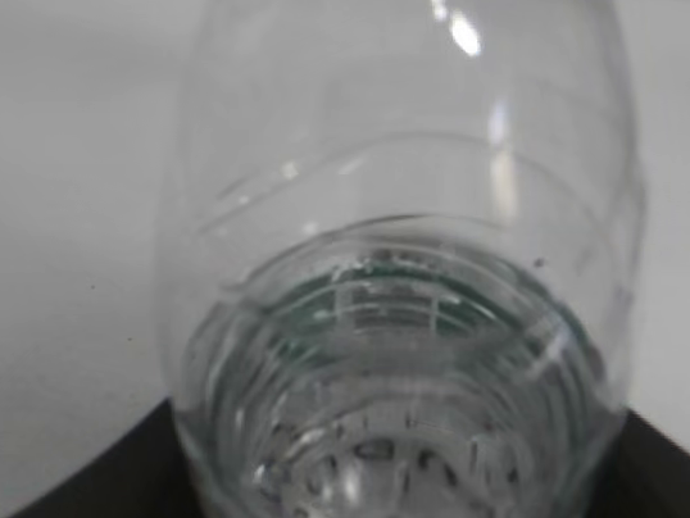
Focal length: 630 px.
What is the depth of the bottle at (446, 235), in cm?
23.5
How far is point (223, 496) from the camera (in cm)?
10.5
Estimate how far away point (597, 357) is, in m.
0.194
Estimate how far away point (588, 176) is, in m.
0.267
